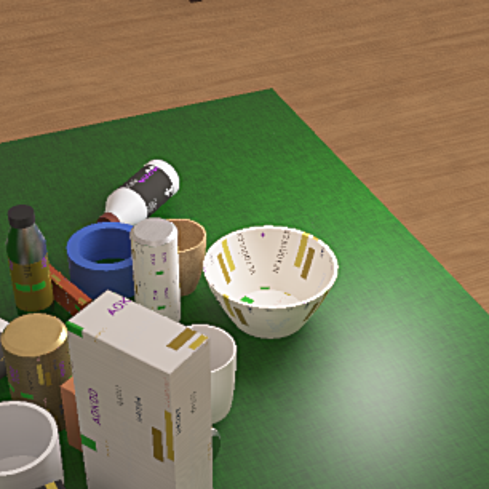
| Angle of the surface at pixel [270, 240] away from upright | 19° |
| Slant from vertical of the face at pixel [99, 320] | 90° |
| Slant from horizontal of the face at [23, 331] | 0° |
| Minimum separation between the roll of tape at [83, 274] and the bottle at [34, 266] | 3 cm |
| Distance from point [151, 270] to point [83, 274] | 13 cm |
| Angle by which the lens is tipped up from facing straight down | 54° |
